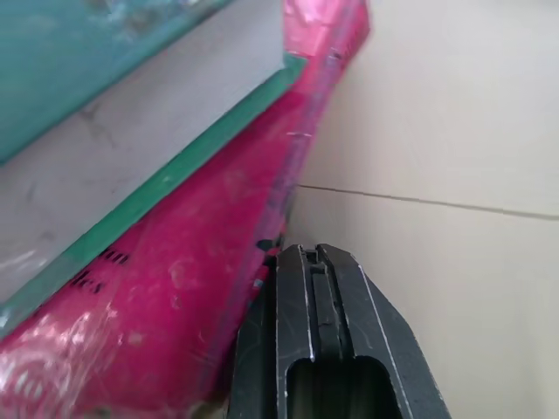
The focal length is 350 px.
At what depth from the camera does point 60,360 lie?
0.070 m

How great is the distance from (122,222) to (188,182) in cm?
1.8

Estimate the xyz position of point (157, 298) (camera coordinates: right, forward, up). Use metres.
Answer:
(-0.025, 0.074, -0.019)

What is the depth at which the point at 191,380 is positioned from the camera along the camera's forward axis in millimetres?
69

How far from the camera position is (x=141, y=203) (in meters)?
0.076

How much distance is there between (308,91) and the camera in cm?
9.4

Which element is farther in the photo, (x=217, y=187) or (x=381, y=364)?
(x=217, y=187)

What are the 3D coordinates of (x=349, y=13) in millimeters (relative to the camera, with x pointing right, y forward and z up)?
(23, 106, 61)

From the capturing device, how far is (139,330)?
0.072 meters

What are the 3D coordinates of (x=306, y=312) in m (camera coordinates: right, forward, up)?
(0.006, 0.065, -0.019)

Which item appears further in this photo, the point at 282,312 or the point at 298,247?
the point at 298,247

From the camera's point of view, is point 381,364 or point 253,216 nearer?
point 381,364

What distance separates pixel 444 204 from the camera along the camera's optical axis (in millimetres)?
121

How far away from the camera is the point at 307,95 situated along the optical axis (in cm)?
9.3

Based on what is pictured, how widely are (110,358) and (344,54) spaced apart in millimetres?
100

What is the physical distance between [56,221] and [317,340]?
54 mm

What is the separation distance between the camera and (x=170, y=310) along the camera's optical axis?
0.240ft

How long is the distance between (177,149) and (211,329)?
0.039m

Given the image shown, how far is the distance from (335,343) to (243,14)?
0.064m

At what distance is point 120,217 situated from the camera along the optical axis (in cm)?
7.5
